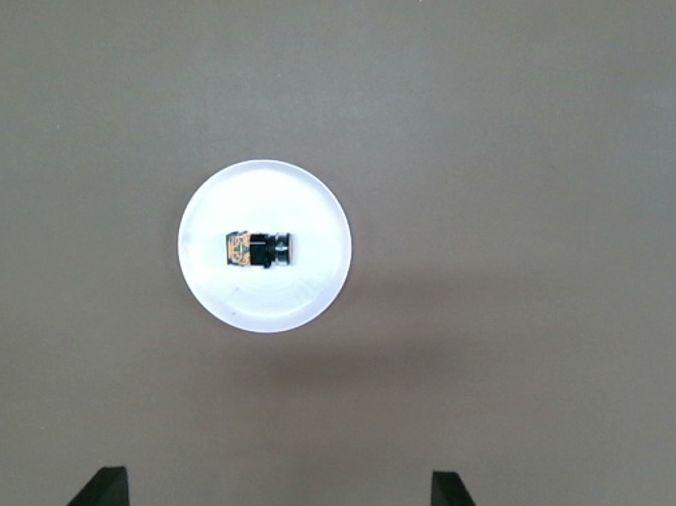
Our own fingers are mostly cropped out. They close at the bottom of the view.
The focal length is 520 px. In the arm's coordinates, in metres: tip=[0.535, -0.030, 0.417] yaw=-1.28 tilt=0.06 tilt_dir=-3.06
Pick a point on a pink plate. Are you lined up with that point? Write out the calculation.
Pink plate: at (267, 298)
Going straight down, the gripper lands at: (309, 283)
Offset right in the picture ≈ -0.047 m
Offset up in the picture ≈ -0.017 m
Picture right, in the arm's axes = (cos(yaw), sin(yaw)) = (cos(-1.28), sin(-1.28)) = (0.287, -0.958)
Picture up, in the arm's axes = (-sin(yaw), cos(yaw)) = (0.958, 0.287)
Move = offset right · picture right + offset up · picture up = -0.047 · (0.287, -0.958) + (-0.017) · (0.958, 0.287) = (-0.030, 0.040) m
New position = tip + move = (0.535, -0.030) + (-0.030, 0.040) = (0.505, 0.010) m
Distance to move = √((-0.030)² + 0.040²) = 0.050 m
Lined up (within 0.02 m)? 0.050 ≥ 0.02, so no
